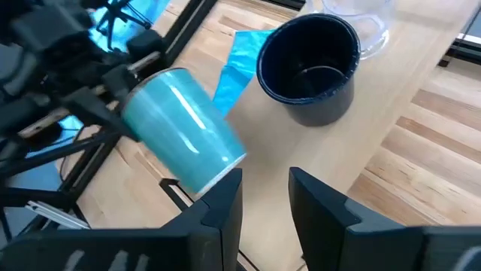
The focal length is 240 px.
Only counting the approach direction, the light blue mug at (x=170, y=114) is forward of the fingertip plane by 13 cm.
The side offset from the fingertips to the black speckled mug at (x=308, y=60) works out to 7 cm right.
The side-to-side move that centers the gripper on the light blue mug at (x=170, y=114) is 8 cm left.
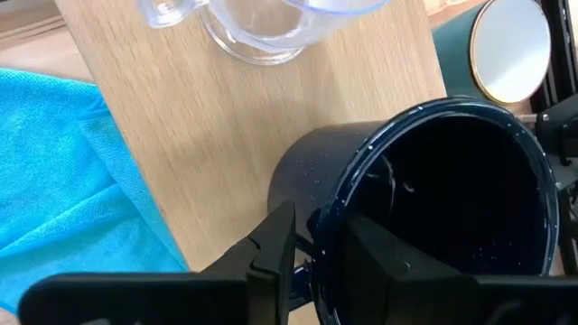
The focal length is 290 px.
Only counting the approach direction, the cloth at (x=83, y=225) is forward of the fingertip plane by 13 cm.
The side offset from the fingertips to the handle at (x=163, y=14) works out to 6 cm left.
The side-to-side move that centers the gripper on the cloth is 20 cm left.
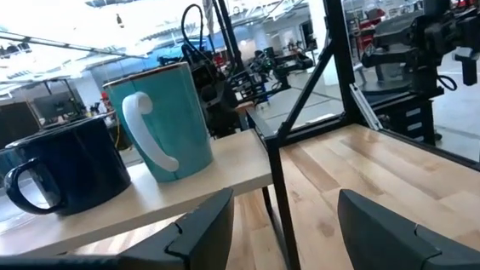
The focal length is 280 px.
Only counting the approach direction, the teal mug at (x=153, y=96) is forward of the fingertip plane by 18 cm.
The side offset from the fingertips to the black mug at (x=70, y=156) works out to 21 cm left.
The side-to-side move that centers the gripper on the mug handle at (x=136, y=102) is 13 cm left.
